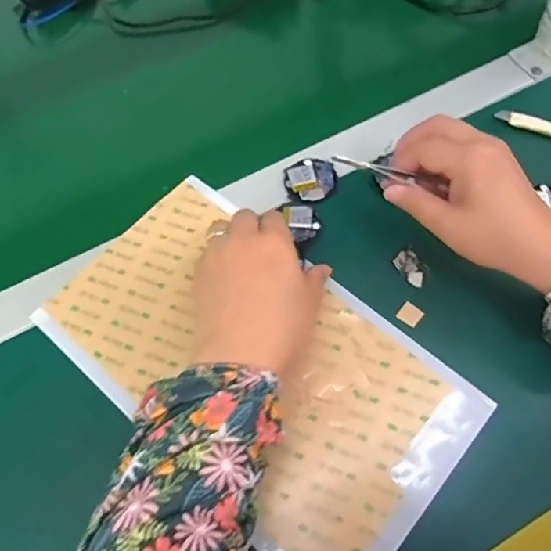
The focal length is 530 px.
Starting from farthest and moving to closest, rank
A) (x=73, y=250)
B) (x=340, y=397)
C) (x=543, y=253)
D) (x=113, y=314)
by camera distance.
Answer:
(x=73, y=250) → (x=113, y=314) → (x=340, y=397) → (x=543, y=253)

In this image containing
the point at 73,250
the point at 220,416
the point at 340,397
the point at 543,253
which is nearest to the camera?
the point at 220,416

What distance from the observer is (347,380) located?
14.64 inches

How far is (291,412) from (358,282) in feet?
0.366

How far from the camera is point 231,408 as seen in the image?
270 mm

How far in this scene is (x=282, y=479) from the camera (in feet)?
1.138

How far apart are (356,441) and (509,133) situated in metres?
0.300

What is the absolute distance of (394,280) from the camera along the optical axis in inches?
15.89

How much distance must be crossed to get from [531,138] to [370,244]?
18.2 cm

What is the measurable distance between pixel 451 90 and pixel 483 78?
0.035 m

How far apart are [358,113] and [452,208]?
67.0cm

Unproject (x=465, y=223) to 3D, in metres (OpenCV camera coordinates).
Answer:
(0.119, -0.033, 0.324)

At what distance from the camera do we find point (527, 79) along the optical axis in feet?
1.579

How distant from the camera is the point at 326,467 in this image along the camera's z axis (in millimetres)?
346

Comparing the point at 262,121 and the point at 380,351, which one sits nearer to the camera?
the point at 380,351

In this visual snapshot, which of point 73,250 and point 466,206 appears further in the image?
point 73,250

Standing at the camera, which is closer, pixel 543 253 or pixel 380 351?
pixel 543 253

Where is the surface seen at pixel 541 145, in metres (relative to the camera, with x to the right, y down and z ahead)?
(0.236, -0.115, 0.454)

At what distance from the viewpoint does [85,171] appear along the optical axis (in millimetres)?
915

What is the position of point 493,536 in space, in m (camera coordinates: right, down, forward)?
(0.161, 0.192, 0.385)

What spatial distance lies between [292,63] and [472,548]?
2.485ft

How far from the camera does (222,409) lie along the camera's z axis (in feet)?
0.885

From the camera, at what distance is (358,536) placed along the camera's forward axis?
12.96 inches
